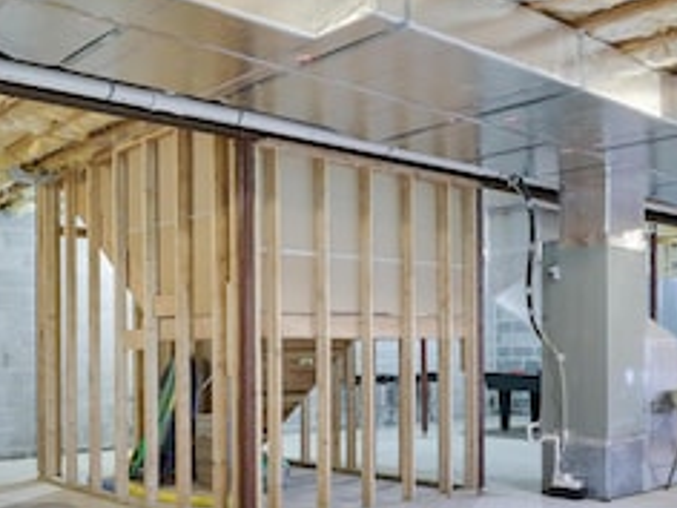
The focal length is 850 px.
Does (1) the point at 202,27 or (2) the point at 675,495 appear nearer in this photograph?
(1) the point at 202,27

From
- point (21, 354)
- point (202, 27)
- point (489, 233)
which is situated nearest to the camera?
point (202, 27)

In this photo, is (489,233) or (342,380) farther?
(489,233)

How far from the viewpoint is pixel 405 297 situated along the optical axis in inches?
226

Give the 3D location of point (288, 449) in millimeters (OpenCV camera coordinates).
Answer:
(-518, 1979, 8382)

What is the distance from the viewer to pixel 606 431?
231 inches

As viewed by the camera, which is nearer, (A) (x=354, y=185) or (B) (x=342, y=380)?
(A) (x=354, y=185)

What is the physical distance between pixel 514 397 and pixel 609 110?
7.89 metres

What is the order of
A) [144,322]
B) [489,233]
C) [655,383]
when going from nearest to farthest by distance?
[144,322] < [655,383] < [489,233]

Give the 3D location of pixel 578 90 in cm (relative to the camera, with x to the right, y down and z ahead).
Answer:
(105, -70, 399)

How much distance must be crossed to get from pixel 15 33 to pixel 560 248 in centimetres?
428

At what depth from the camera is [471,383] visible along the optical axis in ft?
19.8

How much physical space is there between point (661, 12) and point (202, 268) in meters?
2.75

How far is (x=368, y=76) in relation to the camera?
3687 mm

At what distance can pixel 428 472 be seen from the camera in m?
6.90

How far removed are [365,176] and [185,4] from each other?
2.76 metres

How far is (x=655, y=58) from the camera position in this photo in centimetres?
430

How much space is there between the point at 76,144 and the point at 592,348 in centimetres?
384

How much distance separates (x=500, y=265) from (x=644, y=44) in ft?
18.7

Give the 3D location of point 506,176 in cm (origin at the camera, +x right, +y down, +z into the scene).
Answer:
(115, -51, 620)

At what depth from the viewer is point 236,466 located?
465cm

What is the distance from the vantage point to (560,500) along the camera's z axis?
578 cm

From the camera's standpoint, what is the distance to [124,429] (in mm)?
5141
